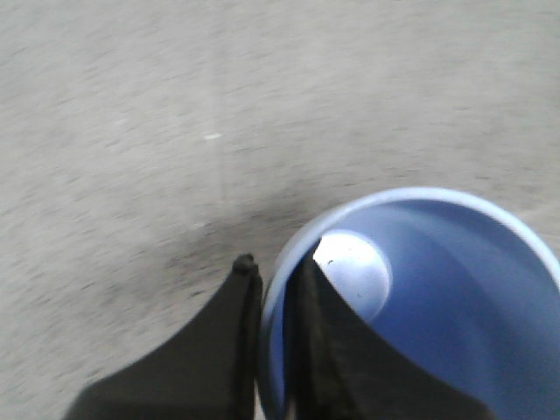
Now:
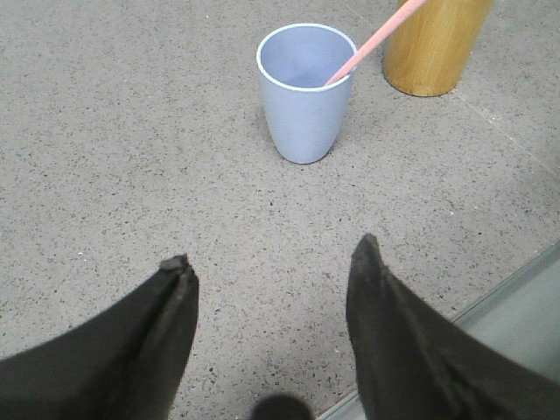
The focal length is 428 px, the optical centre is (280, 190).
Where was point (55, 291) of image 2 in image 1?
out of view
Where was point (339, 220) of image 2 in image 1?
out of view
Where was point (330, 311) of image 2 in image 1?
out of view
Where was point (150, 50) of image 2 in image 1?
[218, 30]
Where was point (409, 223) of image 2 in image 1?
out of view
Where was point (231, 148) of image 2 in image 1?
hidden
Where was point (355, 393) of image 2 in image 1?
out of view
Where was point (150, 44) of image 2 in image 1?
[218, 16]
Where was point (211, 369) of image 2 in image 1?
out of view
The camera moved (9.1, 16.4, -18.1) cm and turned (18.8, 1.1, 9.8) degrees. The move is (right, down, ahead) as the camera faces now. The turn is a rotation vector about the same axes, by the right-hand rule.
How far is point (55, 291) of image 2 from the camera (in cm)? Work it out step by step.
Match in image 1: out of view, so can't triangulate
Depth by eye ≈ 33.8 cm
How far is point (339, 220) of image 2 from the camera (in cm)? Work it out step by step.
Match in image 1: out of view, so can't triangulate
Depth by eye ≈ 37.0 cm
